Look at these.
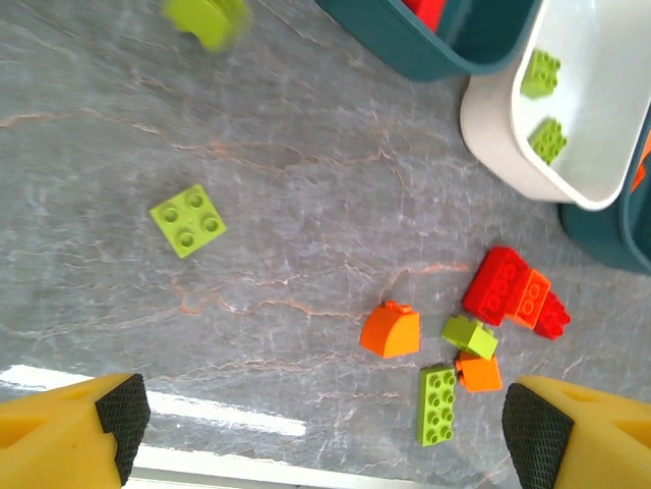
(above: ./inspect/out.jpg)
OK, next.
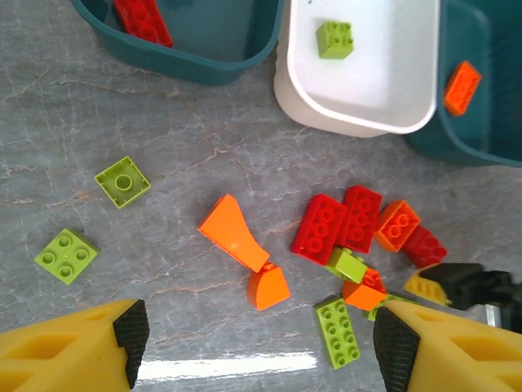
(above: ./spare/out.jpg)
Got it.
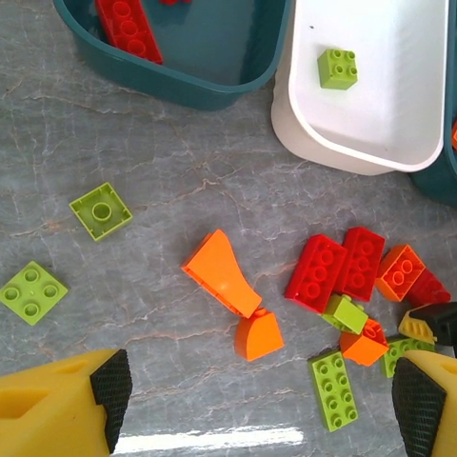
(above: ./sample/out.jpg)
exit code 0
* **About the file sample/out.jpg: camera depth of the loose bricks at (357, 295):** 33.9cm
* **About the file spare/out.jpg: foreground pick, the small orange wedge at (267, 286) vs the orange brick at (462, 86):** The small orange wedge
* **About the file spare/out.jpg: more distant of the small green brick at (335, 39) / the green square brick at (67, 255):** The small green brick
